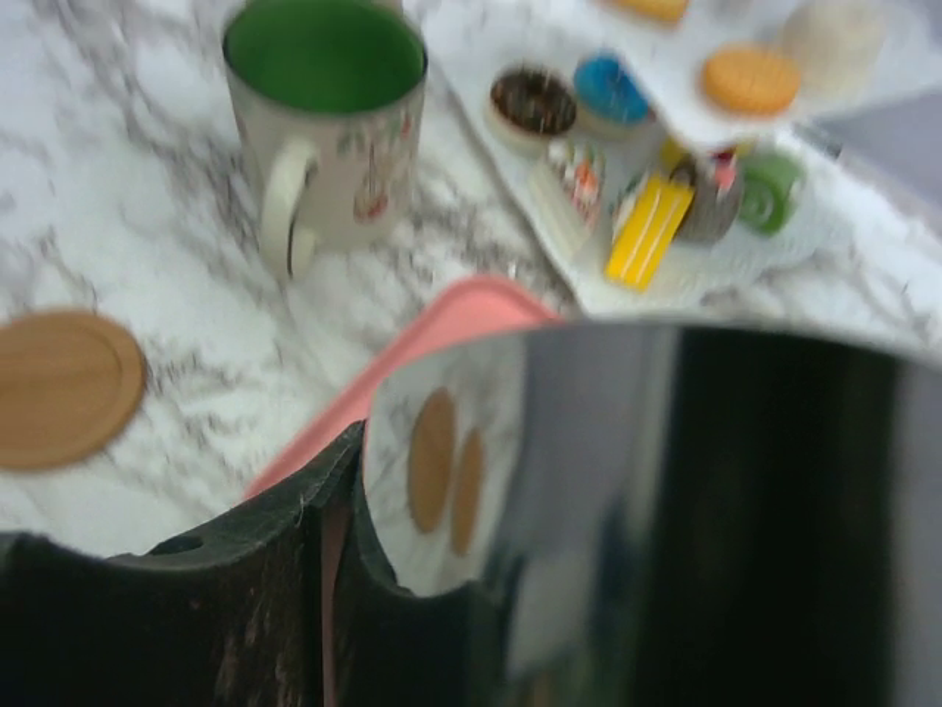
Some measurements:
[request] Starting your eye at the cookie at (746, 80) in the image and moving it to the green-inside mug, does your gaze move right or left?
[reply] left
[request] Which way should the camera turn, right or left, for the green-inside mug to leave the frame before whatever is at the centre of the current view does?
[reply] right
[request] If only the left half of the picture were kept, would the cookie be cropped out?
[reply] yes
